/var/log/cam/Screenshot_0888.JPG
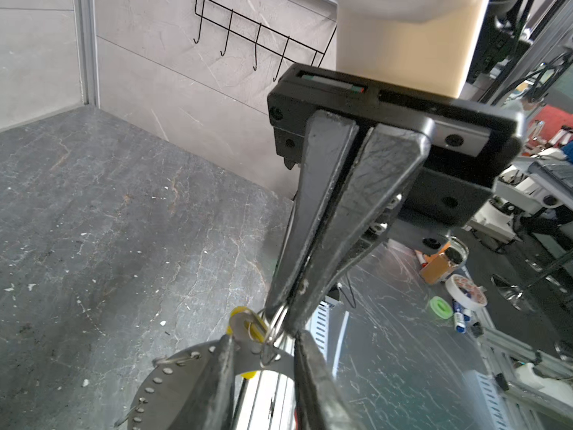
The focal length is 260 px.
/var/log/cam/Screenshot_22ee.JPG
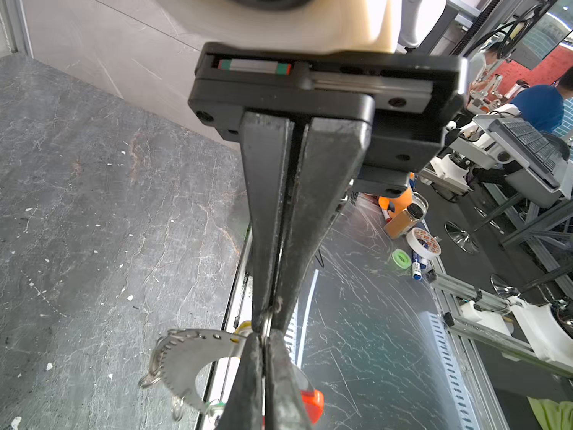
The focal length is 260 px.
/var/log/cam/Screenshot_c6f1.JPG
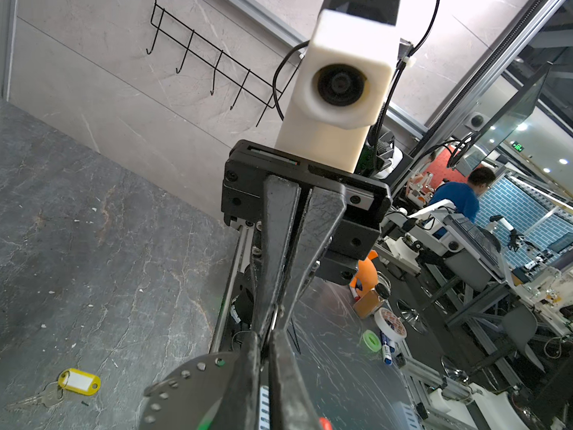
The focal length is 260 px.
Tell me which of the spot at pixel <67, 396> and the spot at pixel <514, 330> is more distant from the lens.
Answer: The spot at pixel <514, 330>
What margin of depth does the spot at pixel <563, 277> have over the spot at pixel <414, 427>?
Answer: Roughly 192.3 cm
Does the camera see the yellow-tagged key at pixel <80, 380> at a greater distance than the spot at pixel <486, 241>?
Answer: Nope
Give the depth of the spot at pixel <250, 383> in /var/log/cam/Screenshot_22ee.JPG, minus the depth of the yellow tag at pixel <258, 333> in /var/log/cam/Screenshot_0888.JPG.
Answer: -2.8 cm
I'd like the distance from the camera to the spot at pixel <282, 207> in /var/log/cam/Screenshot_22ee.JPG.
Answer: Roughly 9.6 cm
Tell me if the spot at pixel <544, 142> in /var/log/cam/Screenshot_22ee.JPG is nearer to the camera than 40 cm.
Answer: Nope
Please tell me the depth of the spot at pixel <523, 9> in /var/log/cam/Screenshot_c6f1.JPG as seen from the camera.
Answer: Roughly 56.4 cm
